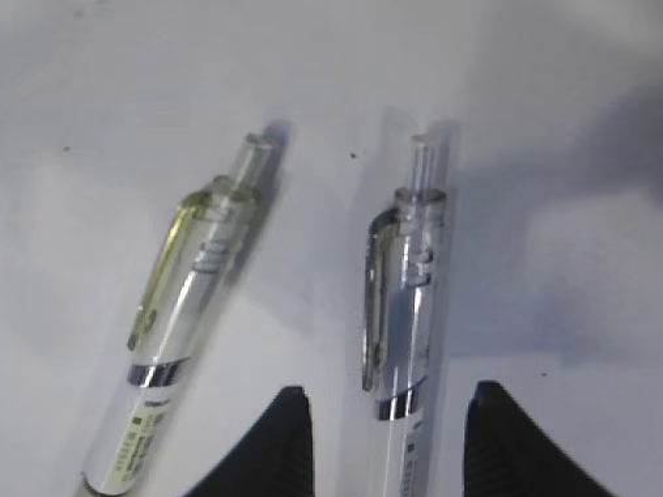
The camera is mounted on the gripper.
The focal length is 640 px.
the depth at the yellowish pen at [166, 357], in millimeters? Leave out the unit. 145
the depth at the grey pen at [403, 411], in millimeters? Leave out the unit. 144
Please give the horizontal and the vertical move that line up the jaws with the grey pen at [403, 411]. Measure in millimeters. 5 right and 15 down
